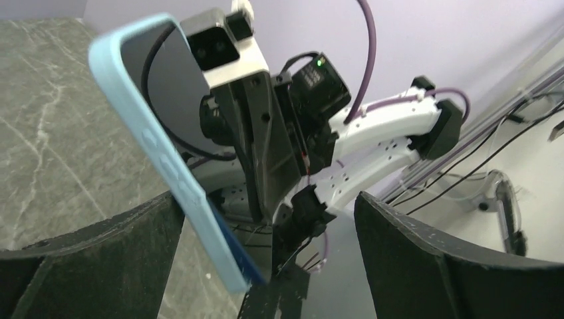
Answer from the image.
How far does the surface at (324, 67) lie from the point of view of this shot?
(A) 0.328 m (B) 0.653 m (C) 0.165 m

A

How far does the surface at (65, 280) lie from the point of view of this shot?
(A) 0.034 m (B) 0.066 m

B

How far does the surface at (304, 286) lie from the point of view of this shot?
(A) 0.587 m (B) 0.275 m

A

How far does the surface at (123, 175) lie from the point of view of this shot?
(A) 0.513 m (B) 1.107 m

A

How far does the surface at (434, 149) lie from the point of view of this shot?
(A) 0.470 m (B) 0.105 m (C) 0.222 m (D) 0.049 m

A

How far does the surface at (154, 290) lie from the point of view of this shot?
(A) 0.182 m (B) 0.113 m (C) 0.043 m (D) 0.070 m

B

